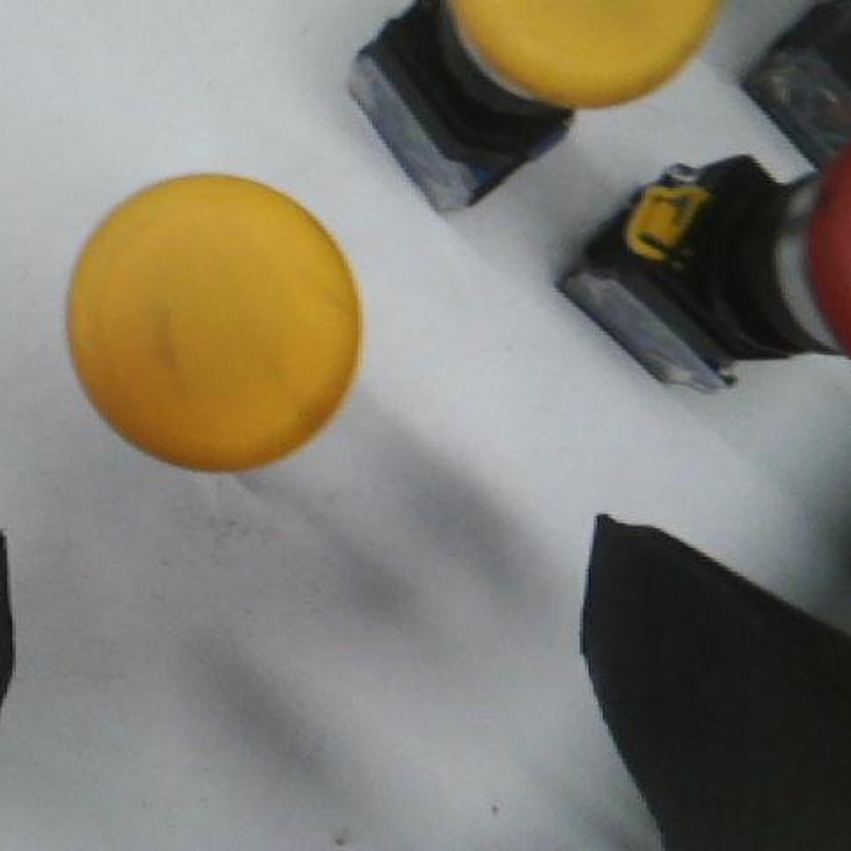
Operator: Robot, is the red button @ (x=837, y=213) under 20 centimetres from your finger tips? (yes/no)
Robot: yes
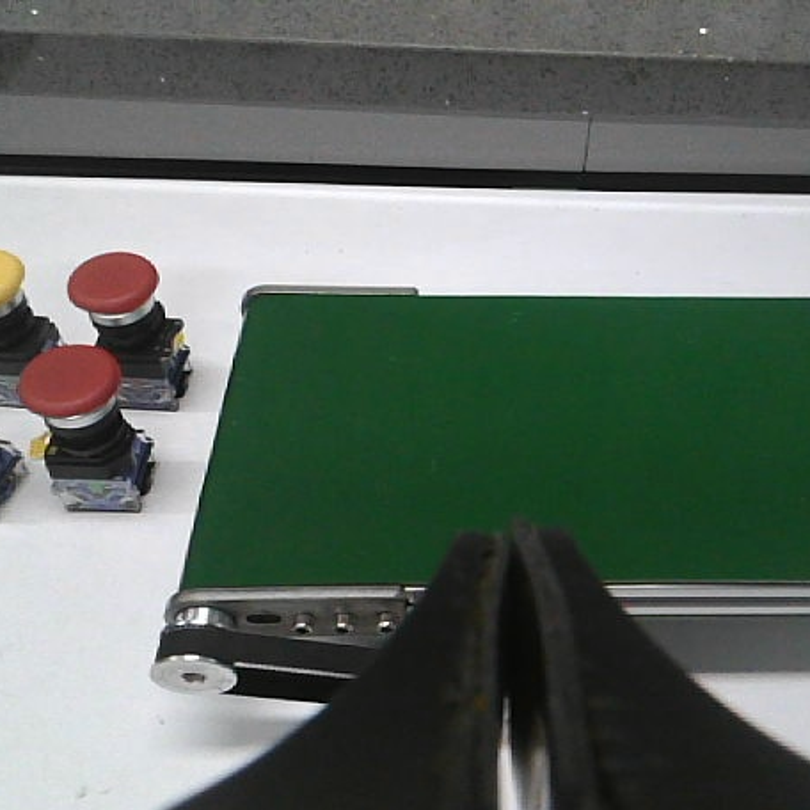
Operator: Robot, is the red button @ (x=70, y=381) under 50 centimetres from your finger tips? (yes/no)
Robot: yes
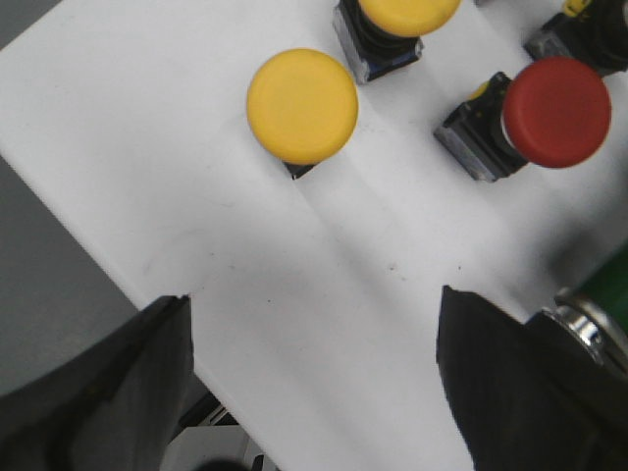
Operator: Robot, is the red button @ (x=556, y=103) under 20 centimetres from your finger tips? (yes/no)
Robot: yes
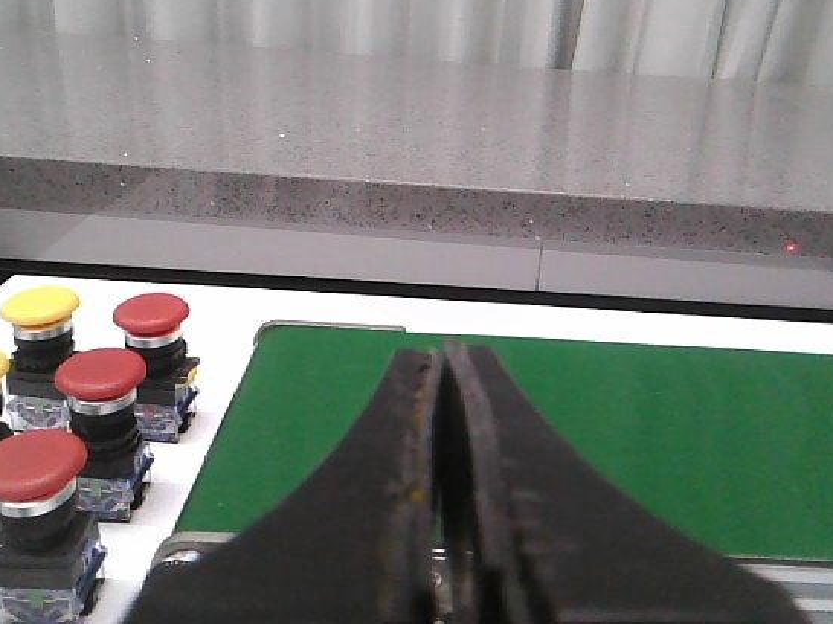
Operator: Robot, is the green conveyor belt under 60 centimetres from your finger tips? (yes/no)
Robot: yes
